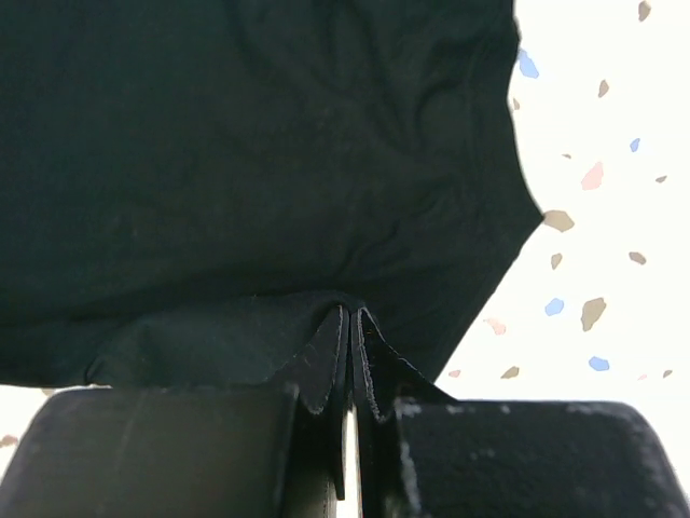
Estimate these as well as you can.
depth to the spot at <406, 135>	26.1 cm.
the spot at <19, 412> / the spot at <395, 321> distance	28.8 cm.
proximity winner the spot at <176, 337> vs the spot at <404, 383>	The spot at <404, 383>.
the spot at <352, 179> depth value	26.8 cm.
